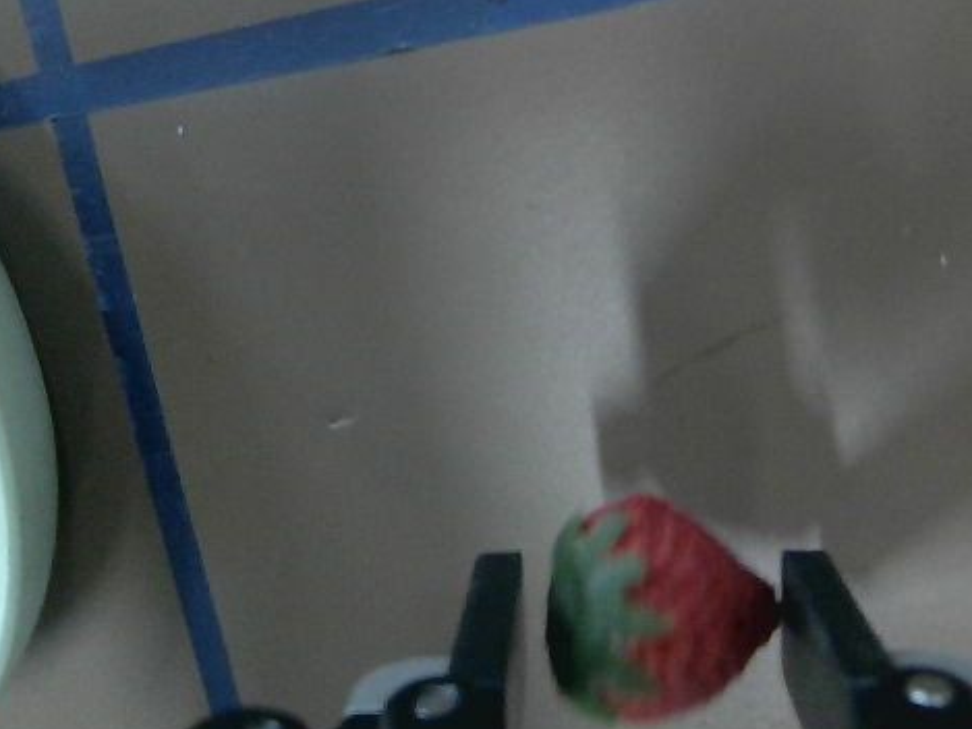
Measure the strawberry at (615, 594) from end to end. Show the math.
Actual span ≈ 3.2 cm
Opposite edges: (556, 543), (722, 687)
Span in the image = √((722 - 556)² + (687 - 543)²) = 220 px
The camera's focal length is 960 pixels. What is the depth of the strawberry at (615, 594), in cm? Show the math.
Distance = focal length × actual span / span in the image = 960 × 3.2 / 220 = 14.0 cm
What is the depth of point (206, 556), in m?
0.211
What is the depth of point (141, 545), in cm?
21.6
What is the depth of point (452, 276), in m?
0.173
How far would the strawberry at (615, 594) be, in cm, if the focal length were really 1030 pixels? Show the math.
Distance = focal length × actual span / span in the image = 1030 × 3.2 / 220 = 15.0 cm
